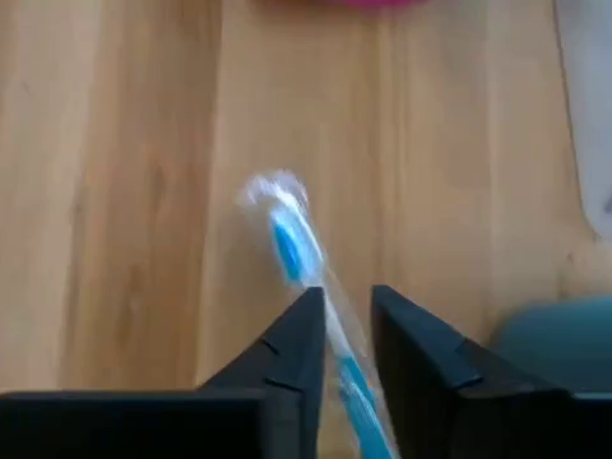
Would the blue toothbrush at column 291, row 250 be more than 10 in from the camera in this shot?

No

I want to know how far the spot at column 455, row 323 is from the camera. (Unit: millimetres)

Around 186 mm

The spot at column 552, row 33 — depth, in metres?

Around 0.23 m

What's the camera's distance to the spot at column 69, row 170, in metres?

Around 0.14 m

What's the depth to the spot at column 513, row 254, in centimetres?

Around 20 cm

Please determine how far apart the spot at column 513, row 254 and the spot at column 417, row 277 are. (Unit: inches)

Around 2 in

